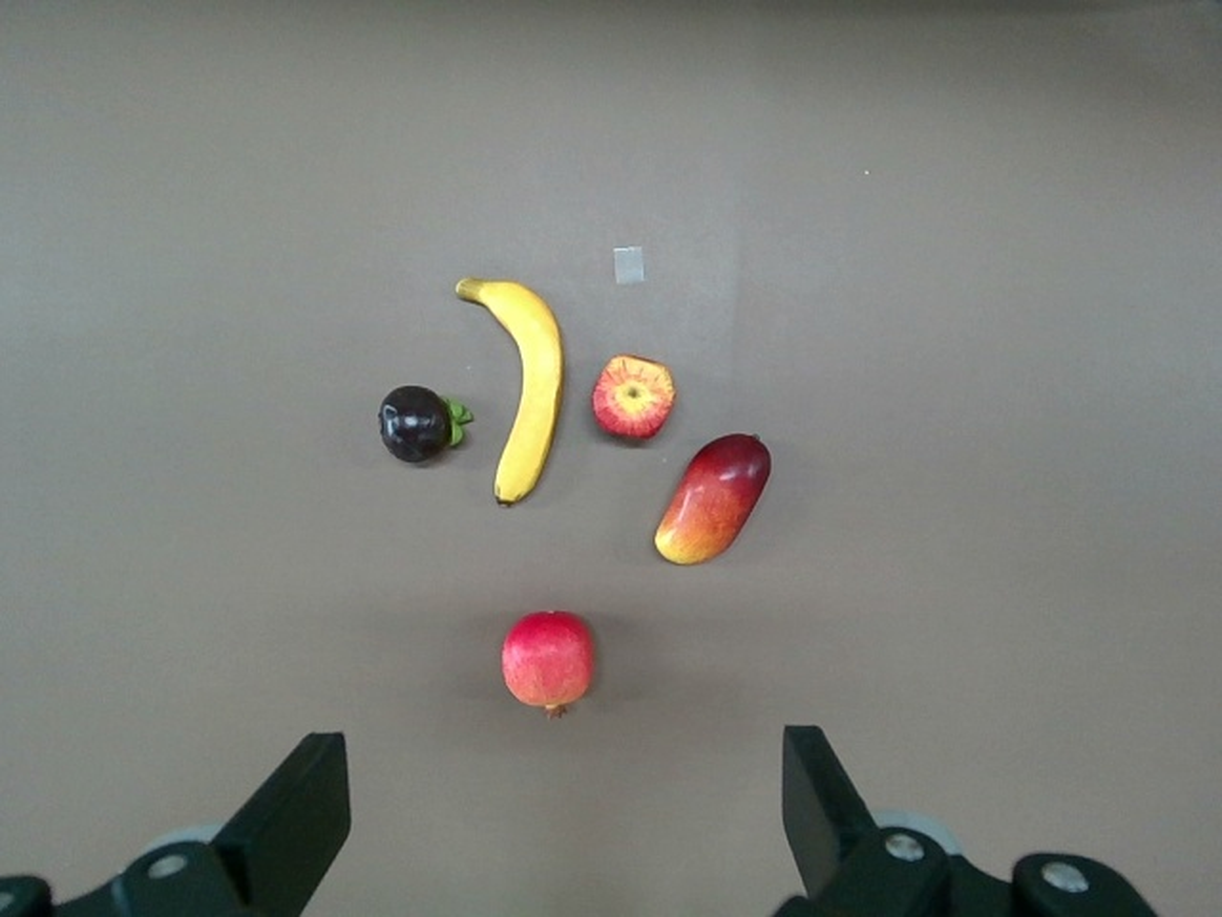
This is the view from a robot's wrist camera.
Q1. From the viewpoint of the camera, is the banana @ <516, 306> to the right or left of the dark-red-and-yellow fruit @ <722, 482>?
A1. left

Q2. Compared with 150 mm, is the dark-red-and-yellow fruit @ <722, 482> narrower?
A2. yes

Q3. Within the camera frame, is the banana @ <516, 306> situated up or down from the dark-red-and-yellow fruit @ <722, 482>?
A3. up

